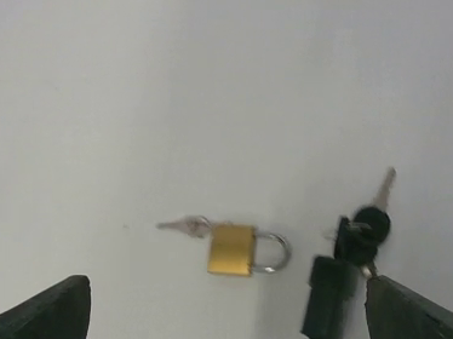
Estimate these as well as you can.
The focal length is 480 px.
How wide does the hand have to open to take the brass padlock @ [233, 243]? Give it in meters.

0.035

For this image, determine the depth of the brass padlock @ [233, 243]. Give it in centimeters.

34.5

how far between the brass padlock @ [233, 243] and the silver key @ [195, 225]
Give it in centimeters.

4.0

